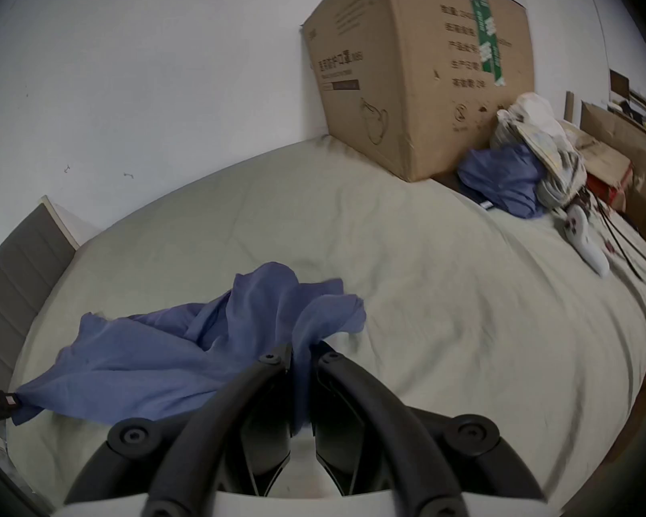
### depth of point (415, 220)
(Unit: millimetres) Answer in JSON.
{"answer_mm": 361}

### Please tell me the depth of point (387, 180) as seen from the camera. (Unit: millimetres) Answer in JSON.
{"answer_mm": 482}

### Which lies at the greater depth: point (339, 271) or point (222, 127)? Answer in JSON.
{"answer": "point (222, 127)"}

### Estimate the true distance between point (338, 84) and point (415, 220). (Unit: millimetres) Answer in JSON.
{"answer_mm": 536}

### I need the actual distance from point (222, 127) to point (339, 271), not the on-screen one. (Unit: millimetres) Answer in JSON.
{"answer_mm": 831}

